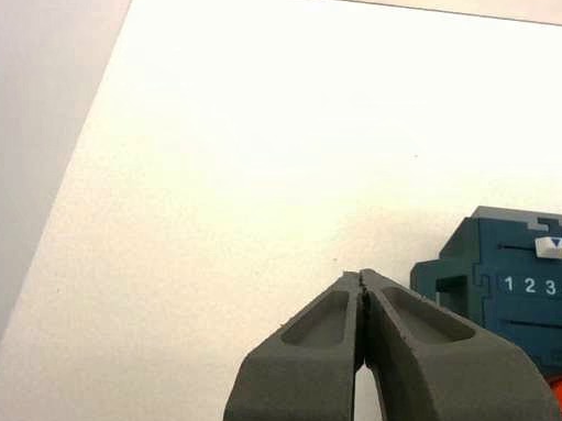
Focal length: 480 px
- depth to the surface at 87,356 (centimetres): 40
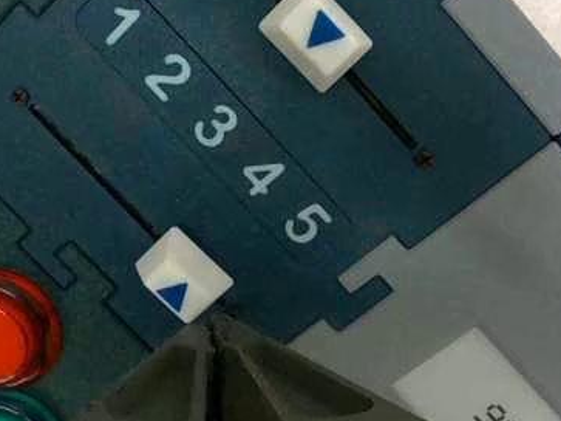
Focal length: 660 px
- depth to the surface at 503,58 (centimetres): 14
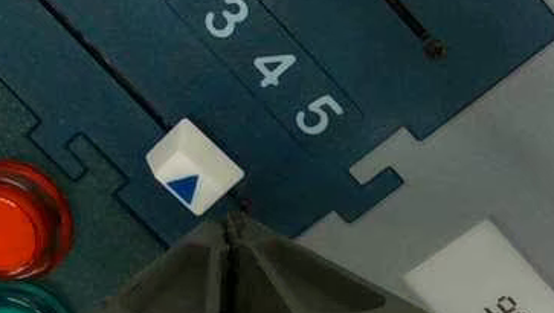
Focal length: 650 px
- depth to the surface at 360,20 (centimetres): 14
